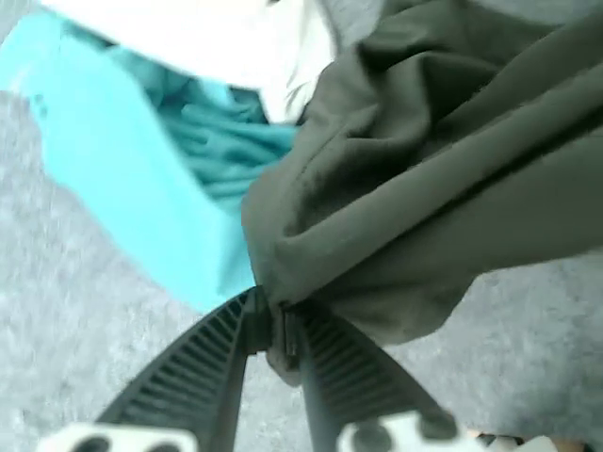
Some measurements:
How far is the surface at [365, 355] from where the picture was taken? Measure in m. Relative to the camera, the surface at [365, 355] sits at a depth of 0.099 meters.
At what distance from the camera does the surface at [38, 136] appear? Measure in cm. The surface at [38, 136] appears at a camera distance of 28.8 centimeters.
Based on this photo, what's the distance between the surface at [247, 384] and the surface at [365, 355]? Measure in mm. Between the surface at [247, 384] and the surface at [365, 355], the distance is 201 millimeters.
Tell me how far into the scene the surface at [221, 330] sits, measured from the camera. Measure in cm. Along the camera's viewing axis, the surface at [221, 330] is 11.0 centimeters out.
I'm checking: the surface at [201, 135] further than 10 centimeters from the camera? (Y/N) Y
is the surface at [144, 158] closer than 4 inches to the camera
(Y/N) N
